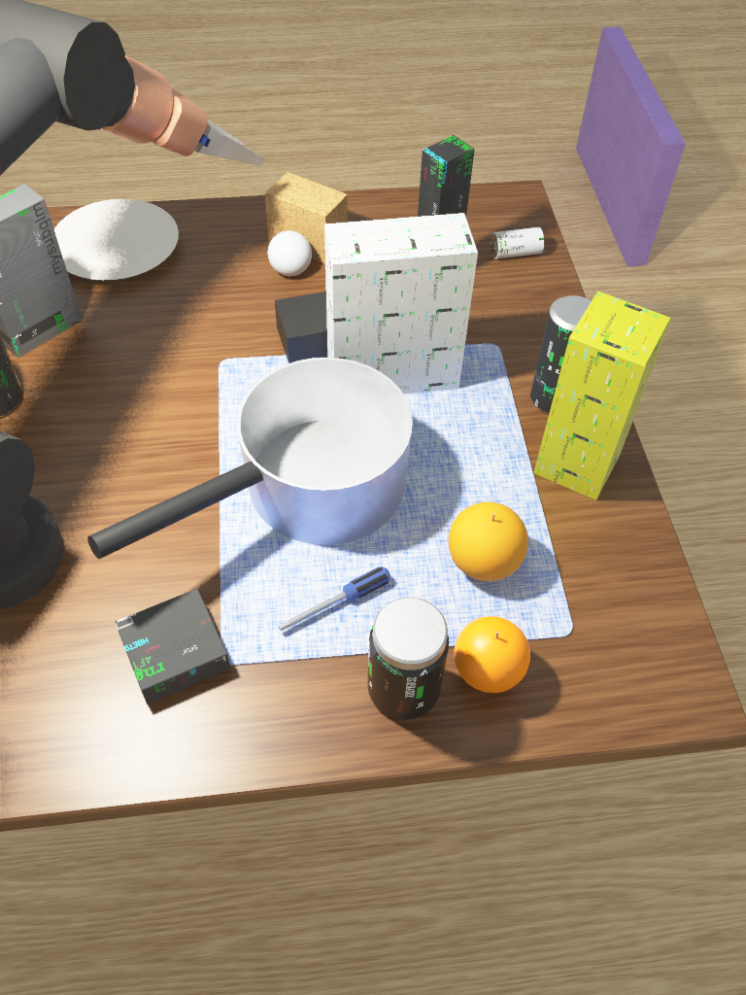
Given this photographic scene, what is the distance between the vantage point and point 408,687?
0.757 meters

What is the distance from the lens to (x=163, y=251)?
116.8cm

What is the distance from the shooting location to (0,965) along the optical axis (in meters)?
1.278

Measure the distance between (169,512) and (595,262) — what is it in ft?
5.460

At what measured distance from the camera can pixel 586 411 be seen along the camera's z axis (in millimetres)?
880

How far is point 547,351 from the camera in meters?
0.970

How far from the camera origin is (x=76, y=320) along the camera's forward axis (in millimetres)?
1100

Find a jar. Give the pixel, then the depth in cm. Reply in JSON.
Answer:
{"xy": [407, 658], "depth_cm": 72.9}

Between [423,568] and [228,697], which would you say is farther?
[423,568]

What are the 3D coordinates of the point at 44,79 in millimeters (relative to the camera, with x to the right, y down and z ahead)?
(-275, -349, 770)

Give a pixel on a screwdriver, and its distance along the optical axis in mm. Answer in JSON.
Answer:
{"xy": [348, 593], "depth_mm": 872}

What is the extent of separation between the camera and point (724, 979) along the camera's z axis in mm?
1287

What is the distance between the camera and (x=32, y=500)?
35.66 inches

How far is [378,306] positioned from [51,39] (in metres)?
0.371

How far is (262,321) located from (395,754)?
0.560m

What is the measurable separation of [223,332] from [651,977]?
105.3 cm

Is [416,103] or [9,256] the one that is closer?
[9,256]

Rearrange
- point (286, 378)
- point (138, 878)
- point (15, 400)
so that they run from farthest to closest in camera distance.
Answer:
point (138, 878) → point (15, 400) → point (286, 378)

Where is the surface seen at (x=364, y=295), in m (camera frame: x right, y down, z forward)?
(-0.008, -0.201, 0.919)
